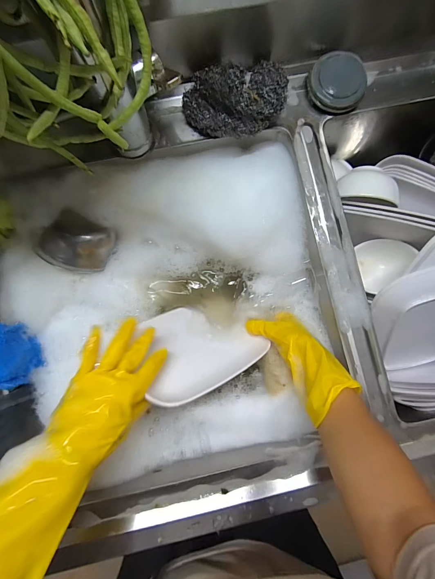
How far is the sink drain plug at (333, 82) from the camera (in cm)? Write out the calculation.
Opposite edges: (336, 51), (336, 114)
Actual size ≈ 9.2 cm
Size in pixels = 114 − 51 = 63 px
Focal length ≈ 290 px
Depth = focal length × actual size / size in pixels = 290 × 9.2 / 63 = 42.3 cm
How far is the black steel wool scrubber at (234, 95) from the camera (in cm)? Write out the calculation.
Opposite edges: (182, 99), (287, 99)
Actual size ≈ 14.7 cm
Size in pixels = 287 − 182 = 105 px
Depth = focal length × actual size / size in pixels = 290 × 14.7 / 105 = 40.6 cm
